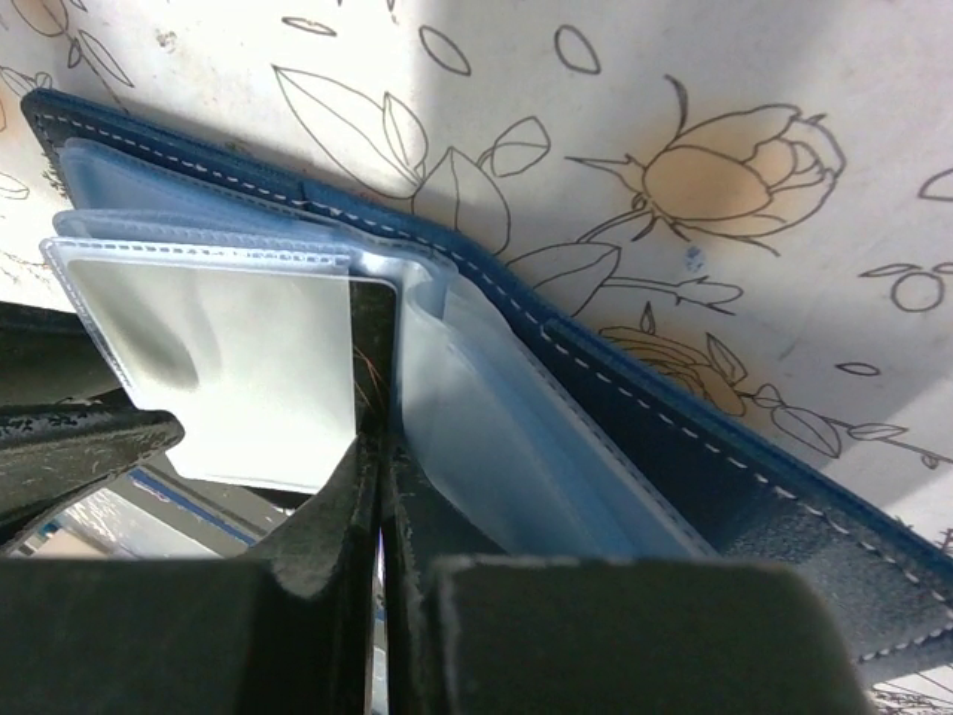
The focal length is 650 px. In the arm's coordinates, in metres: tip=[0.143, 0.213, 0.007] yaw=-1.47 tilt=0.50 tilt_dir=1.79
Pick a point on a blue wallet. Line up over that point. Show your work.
Blue wallet: at (919, 611)
Going straight down, the gripper lands at: (390, 429)
Offset right in the picture ≈ 0.087 m
Offset up in the picture ≈ 0.043 m (measured parallel to the ground, though from here the point appears below the landing spot)
Picture right, in the arm's axes = (cos(yaw), sin(yaw)) = (cos(-1.47), sin(-1.47)) = (0.101, -0.995)
Picture up, in the arm's axes = (-sin(yaw), cos(yaw)) = (0.995, 0.101)
Move = offset right × picture right + offset up × picture up = 0.087 × (0.101, -0.995) + 0.043 × (0.995, 0.101) = (0.052, -0.082) m
Target = tip + move = (0.143, 0.213) + (0.052, -0.082) = (0.195, 0.131) m
Length of the move = √(0.052² + (-0.082)²) = 0.097 m
Already lined up (within 0.02 m)? 0.097 ≥ 0.02, so no
